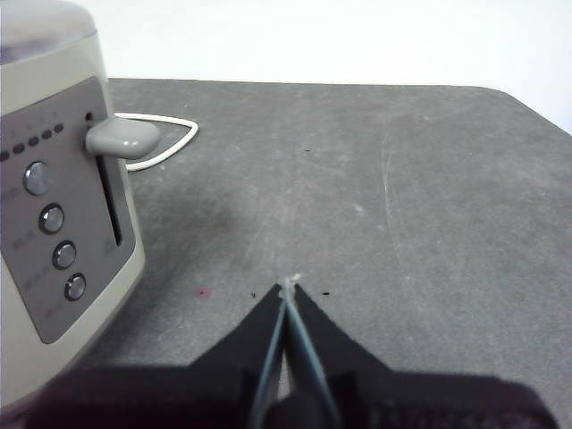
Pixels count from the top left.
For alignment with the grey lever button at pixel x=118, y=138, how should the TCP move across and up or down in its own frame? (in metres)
0.082m left, then 0.036m up
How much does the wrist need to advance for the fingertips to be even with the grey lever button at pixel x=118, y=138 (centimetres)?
approx. 7.6cm
